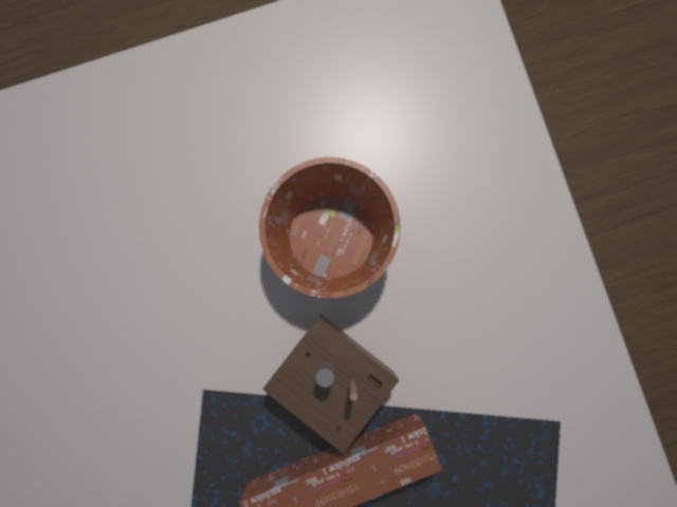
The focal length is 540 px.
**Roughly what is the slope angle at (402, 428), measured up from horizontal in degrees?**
90

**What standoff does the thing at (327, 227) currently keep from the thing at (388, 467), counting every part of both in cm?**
13.5

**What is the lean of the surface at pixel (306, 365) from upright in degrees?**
90

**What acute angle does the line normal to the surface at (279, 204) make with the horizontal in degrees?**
9

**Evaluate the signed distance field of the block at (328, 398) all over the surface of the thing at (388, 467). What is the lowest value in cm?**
0.6

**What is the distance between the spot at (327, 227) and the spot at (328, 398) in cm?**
16.3

